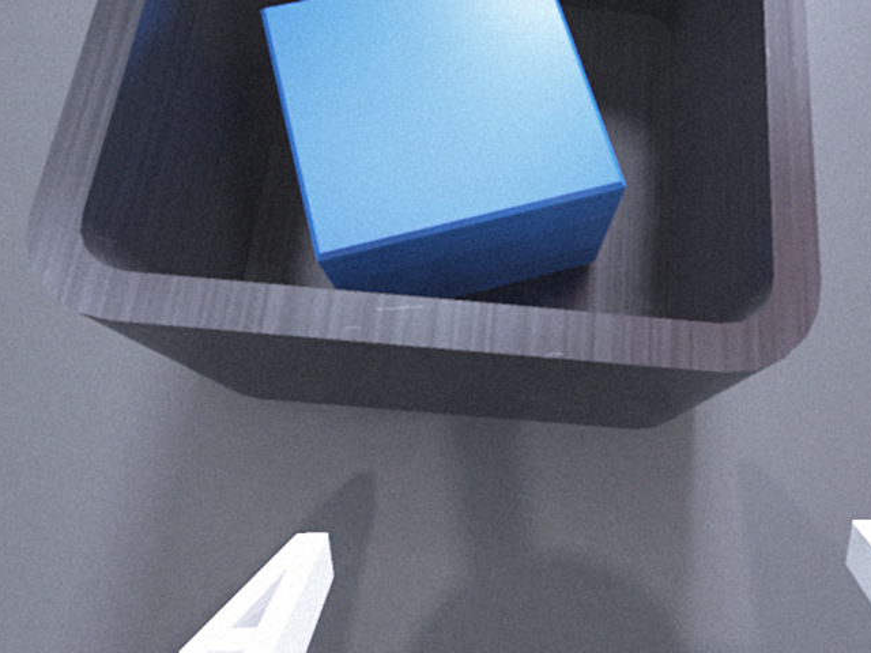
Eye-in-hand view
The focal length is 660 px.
<question>Is the gripper to the left of the block in the image? Reply YES or NO.</question>
<answer>NO.</answer>
<question>Find: distance between gripper tips and the bin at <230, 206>. [cm] A rough figure will do.</question>
<answer>Roughly 12 cm.</answer>
<question>Please tell me the depth of the block as seen from the camera. [cm] A rough figure will do.</question>
<answer>Roughly 14 cm.</answer>
<question>Tell me the sideways distance I'd have to cover to line up with the spot at <765, 585>. [cm] A rough figure will do.</question>
<answer>Right by 5 cm.</answer>
<question>How far are the tips of the gripper jaws from the spot at <278, 37>? [cm] A rough figure will do.</question>
<answer>Roughly 12 cm.</answer>
<question>State the up/down offset of the block from the gripper's pointing line in the gripper's own frame. [cm] A rough figure will do.</question>
<answer>Up by 6 cm.</answer>
